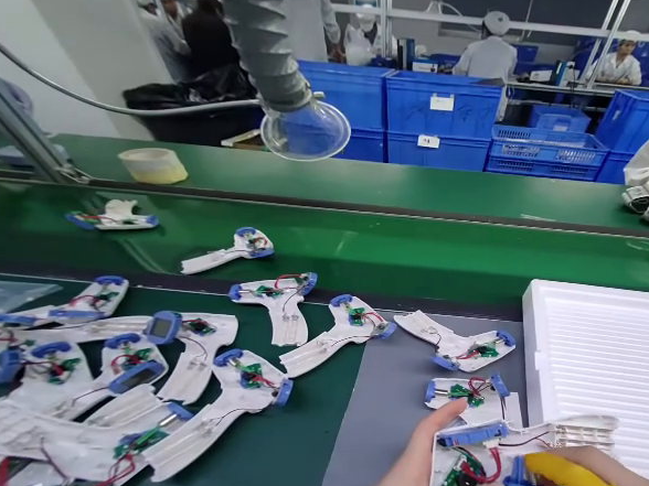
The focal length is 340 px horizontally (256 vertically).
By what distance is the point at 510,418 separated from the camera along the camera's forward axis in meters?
0.282

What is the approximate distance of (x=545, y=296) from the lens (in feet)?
1.256

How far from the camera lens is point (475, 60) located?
9.918 feet

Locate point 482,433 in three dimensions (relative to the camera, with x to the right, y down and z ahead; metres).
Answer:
(0.094, 0.160, 0.177)

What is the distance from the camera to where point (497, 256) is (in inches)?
38.68

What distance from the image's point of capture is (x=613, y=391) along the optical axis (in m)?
0.267

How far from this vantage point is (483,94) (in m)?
1.637

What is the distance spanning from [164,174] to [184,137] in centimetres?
159.9

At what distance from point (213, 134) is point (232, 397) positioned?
222.6 centimetres

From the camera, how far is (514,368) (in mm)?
341

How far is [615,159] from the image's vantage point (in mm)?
1571

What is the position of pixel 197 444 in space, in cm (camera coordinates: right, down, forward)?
(-11.5, 24.2, 32.1)

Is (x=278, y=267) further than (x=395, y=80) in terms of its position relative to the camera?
No

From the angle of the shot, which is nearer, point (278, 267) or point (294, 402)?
point (294, 402)

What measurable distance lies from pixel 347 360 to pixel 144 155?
2.617ft

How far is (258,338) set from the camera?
448 mm

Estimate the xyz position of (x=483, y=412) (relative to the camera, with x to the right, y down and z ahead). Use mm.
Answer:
(156, 231, 294)

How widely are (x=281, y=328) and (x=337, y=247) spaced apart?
23.70 inches

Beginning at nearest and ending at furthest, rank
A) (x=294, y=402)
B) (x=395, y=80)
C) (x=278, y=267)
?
(x=294, y=402) < (x=278, y=267) < (x=395, y=80)

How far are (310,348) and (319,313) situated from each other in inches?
4.26

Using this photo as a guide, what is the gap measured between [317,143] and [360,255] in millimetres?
386

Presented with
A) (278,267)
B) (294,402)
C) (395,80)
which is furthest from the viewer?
(395,80)
